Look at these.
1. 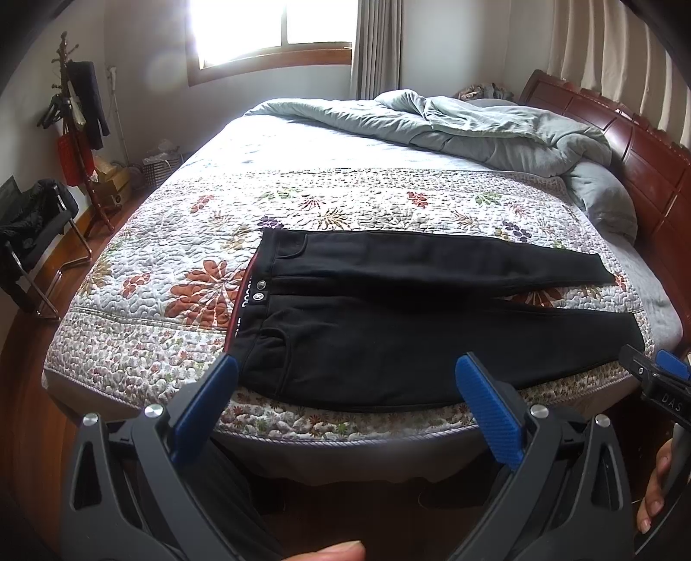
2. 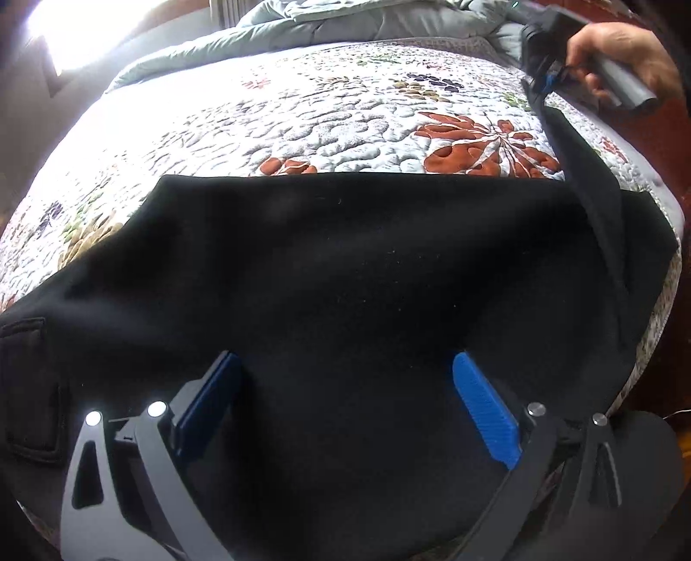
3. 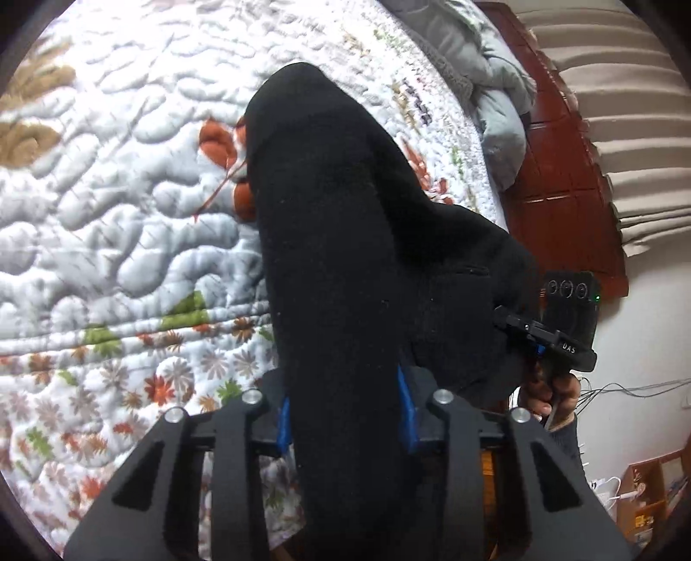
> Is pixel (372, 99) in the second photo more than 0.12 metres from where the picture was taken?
Yes.
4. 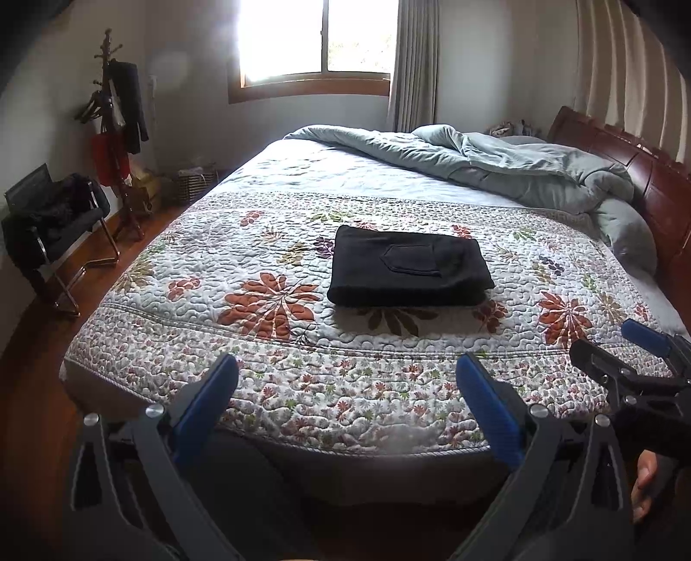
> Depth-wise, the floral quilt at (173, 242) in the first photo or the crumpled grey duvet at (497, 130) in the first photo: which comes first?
The floral quilt.
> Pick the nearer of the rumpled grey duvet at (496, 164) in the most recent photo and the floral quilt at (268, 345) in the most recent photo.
The floral quilt.
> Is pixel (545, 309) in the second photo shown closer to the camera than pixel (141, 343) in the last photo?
Yes.
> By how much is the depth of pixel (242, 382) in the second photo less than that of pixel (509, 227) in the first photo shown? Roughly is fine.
0.49 metres.
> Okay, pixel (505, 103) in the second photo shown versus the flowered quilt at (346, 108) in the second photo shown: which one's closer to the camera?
The flowered quilt at (346, 108) in the second photo shown.
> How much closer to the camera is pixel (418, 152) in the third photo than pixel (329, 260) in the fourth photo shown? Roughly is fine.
0.29 metres.
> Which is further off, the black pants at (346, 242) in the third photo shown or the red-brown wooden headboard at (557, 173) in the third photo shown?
The red-brown wooden headboard.
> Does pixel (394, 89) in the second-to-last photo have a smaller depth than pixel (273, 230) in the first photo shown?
Yes.
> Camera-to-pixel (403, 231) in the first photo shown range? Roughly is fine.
0.55 metres.
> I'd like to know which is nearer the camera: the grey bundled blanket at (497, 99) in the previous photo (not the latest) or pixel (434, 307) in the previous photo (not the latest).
Pixel (434, 307) in the previous photo (not the latest).
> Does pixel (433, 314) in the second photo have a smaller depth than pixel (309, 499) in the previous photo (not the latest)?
No.
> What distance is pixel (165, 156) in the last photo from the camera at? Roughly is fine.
1.98 metres.
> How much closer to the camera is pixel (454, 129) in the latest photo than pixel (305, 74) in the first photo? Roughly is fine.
0.42 metres.
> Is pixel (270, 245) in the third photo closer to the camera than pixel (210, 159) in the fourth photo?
Yes.
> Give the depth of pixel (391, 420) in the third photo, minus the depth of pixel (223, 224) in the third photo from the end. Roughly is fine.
-0.04 metres.
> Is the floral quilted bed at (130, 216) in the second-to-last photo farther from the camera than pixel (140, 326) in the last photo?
No.
